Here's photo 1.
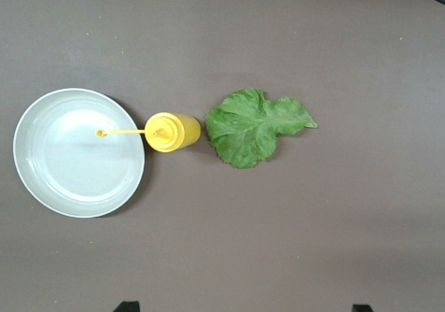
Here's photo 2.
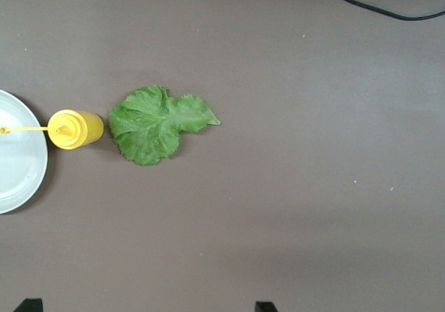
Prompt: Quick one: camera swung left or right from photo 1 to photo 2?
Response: right

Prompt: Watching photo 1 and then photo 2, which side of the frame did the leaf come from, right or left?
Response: right

